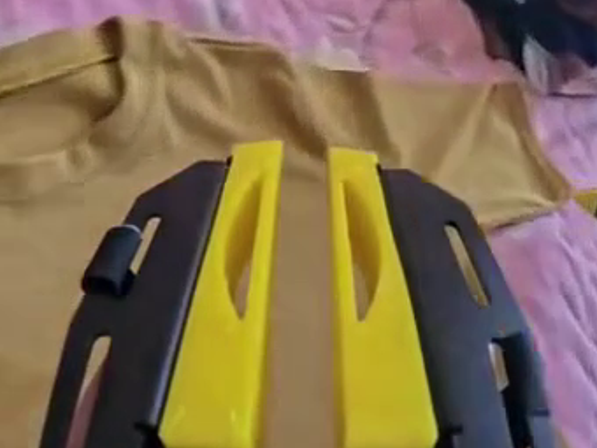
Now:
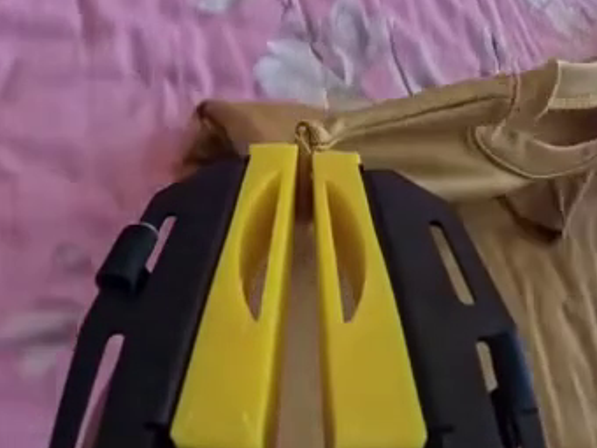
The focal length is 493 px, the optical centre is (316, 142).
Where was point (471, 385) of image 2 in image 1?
on the gripper
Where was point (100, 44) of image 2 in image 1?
out of view
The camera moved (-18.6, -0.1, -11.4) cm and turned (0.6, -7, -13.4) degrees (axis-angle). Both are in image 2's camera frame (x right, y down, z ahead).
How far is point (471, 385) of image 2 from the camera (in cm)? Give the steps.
Same point in image 1: it moves with the camera, so can't triangulate
Estimated depth ≈ 6.7 cm
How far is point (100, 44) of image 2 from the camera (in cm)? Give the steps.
Same point in image 1: out of view, so can't triangulate
Estimated depth ≈ 28.1 cm
